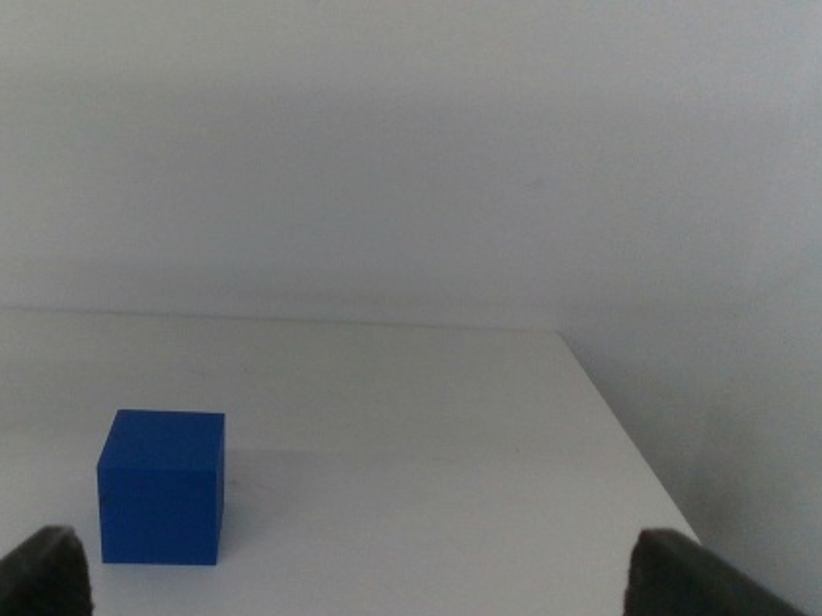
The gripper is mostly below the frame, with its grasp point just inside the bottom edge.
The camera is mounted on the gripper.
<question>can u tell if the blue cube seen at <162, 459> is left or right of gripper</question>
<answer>Left.</answer>
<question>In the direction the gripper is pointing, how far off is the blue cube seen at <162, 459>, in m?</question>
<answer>About 0.237 metres.</answer>
